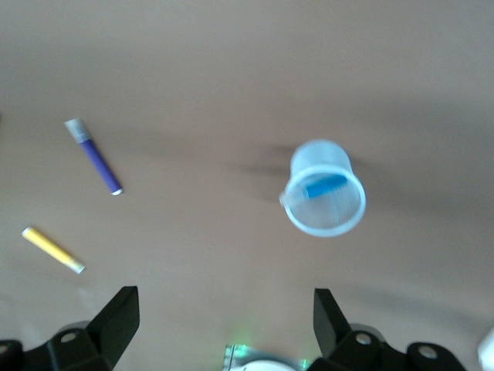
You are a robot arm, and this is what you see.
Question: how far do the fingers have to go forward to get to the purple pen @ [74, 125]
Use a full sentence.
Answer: Only counting the approach direction, the purple pen @ [74, 125] is forward of the fingertip plane by 30.4 centimeters.

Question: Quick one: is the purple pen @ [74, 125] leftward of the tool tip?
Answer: Yes

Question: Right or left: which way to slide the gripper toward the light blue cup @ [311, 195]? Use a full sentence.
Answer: In this image, the light blue cup @ [311, 195] sits on the gripper's right.

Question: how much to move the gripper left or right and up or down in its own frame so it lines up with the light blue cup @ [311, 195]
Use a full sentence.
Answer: It's 8.7 centimeters right and 2.7 centimeters up in the gripper's frame.

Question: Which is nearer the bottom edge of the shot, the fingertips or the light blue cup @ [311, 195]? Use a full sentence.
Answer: The fingertips are nearer the bottom of the shot than the light blue cup @ [311, 195].

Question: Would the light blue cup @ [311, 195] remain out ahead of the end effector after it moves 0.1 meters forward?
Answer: Yes

